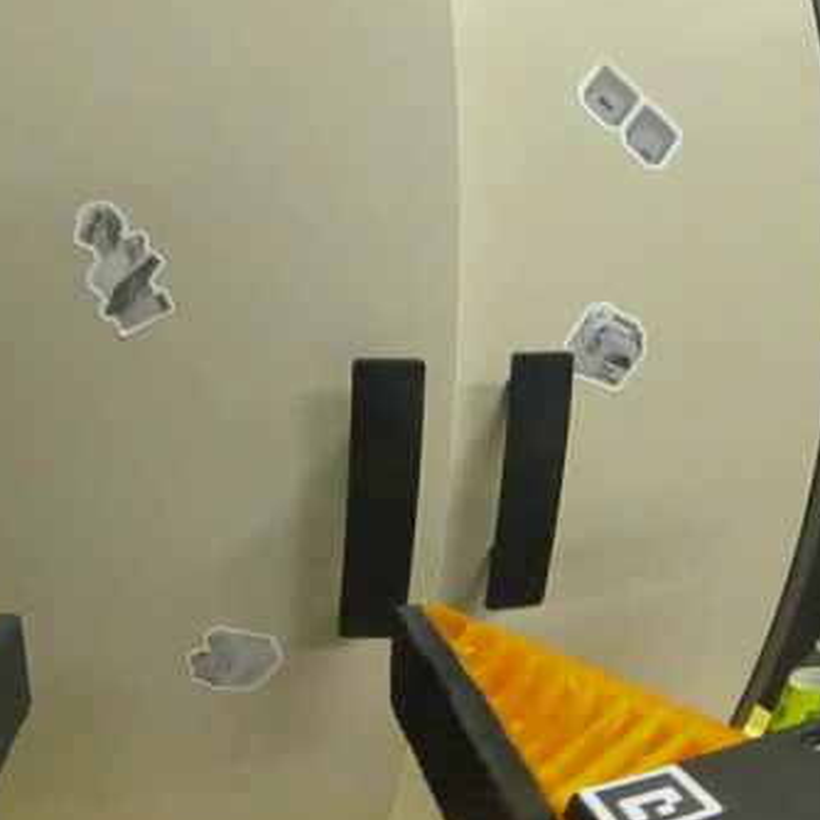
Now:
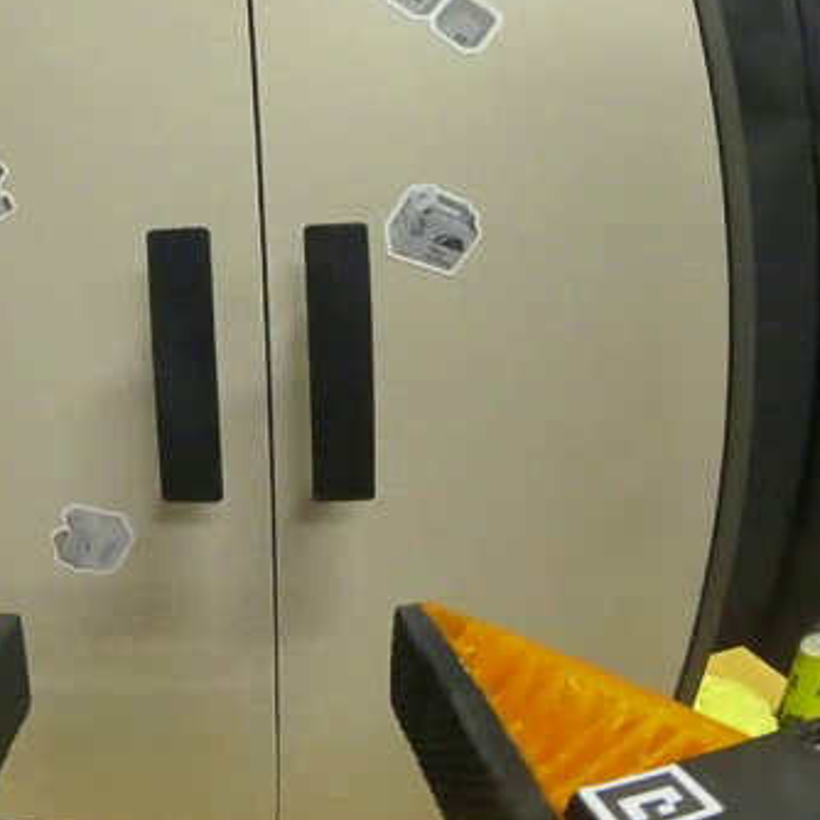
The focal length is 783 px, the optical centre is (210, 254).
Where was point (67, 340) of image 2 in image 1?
[227, 451]
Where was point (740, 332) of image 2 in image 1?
out of view
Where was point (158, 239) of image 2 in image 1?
[368, 359]
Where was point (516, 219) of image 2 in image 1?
[676, 334]
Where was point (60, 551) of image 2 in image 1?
[195, 669]
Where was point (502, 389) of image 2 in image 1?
[642, 494]
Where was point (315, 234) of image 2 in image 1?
[525, 357]
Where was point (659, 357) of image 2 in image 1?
[768, 460]
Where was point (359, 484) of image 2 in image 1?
[529, 597]
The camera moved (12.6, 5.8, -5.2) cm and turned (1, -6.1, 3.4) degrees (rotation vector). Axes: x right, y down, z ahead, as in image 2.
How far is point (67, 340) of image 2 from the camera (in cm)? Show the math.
In image 1: (227, 451)
Lens distortion: too large to triangulate
Depth ~ 40.0 cm
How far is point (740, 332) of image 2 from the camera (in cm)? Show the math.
In image 1: out of view, so can't triangulate
Depth ~ 36.0 cm
